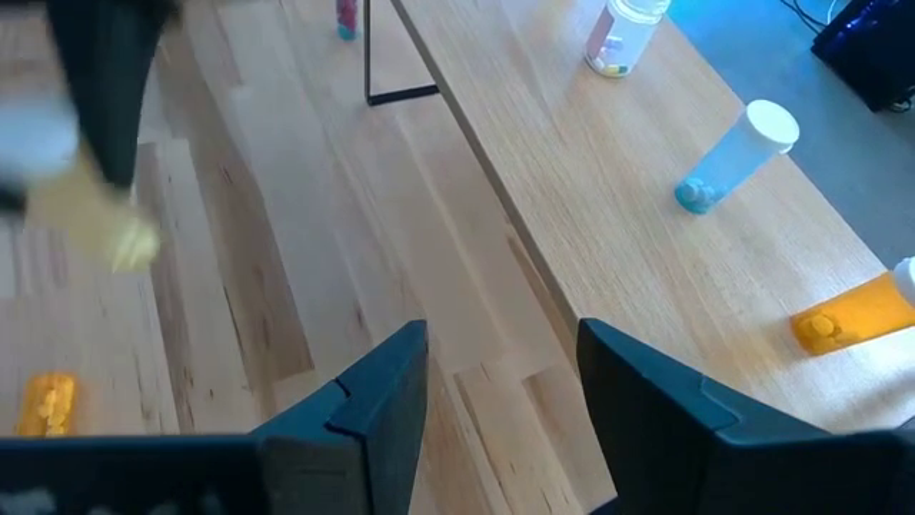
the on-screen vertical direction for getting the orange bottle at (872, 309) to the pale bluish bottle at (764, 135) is up
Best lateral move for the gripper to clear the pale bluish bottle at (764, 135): left.
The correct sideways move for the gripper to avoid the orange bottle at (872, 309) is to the left.
